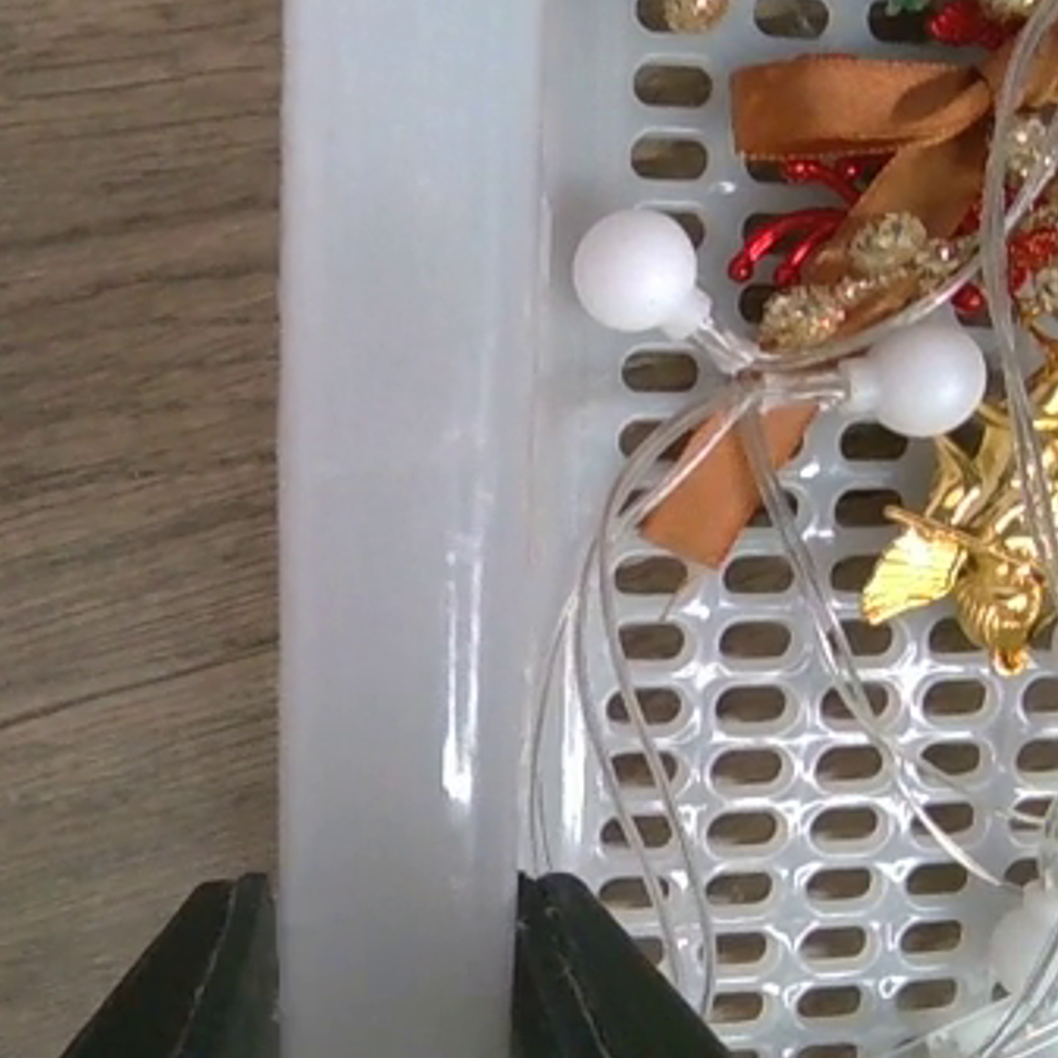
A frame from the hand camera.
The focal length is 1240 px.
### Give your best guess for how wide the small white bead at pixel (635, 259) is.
I'd estimate 1.5 centimetres.

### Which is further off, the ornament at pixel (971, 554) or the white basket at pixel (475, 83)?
I think the ornament.

